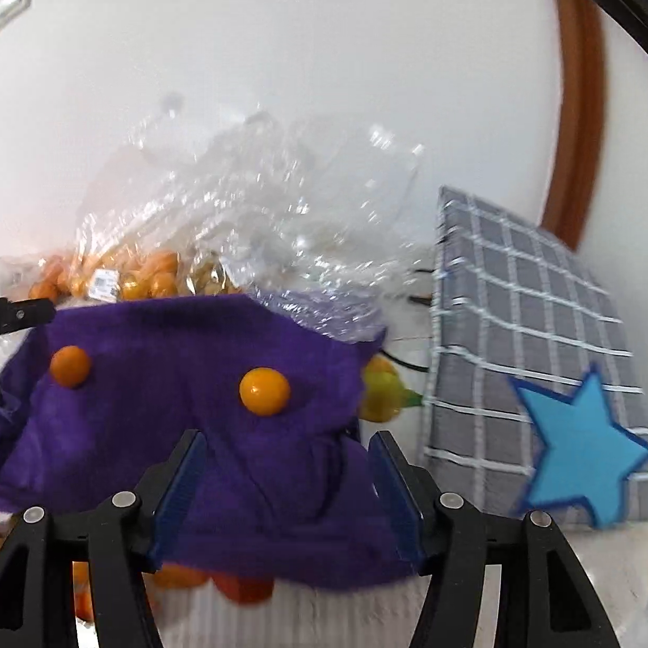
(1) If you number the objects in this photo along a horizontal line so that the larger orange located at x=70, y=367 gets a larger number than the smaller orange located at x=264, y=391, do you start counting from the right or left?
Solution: Right
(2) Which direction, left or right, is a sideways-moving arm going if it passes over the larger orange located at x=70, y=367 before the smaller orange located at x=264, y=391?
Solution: Right
